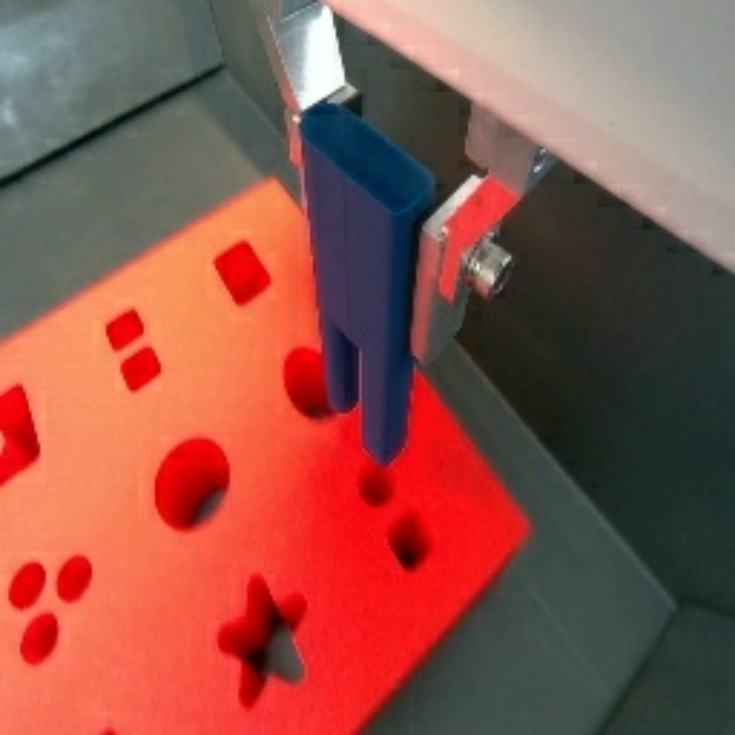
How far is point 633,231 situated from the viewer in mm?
201

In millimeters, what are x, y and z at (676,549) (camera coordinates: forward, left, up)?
(226, -161, -70)

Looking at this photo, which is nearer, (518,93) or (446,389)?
(518,93)

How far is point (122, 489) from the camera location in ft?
0.692

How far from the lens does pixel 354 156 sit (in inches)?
4.58

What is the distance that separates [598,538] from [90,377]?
0.938 ft

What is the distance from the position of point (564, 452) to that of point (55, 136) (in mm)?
449

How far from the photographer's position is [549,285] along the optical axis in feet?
0.793

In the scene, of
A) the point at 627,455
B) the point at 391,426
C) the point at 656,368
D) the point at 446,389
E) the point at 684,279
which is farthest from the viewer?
the point at 446,389

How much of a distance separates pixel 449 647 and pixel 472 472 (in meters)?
0.071

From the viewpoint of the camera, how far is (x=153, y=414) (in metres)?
0.228

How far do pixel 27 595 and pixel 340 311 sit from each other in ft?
0.570

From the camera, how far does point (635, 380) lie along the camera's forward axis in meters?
0.219

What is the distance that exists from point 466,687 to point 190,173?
0.353 metres

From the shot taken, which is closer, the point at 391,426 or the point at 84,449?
the point at 391,426

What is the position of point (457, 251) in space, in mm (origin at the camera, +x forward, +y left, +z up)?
(106, -23, 21)

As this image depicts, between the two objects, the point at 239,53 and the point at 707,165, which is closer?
the point at 707,165

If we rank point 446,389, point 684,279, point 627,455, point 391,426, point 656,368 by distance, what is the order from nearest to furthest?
point 391,426 < point 684,279 < point 656,368 < point 627,455 < point 446,389

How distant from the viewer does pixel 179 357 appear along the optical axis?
0.795 feet

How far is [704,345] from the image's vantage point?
0.192 metres

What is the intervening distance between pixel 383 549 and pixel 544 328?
0.132 metres

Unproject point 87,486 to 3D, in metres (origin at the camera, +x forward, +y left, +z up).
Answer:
(0.212, 0.129, -0.043)

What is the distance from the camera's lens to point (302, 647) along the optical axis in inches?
7.17
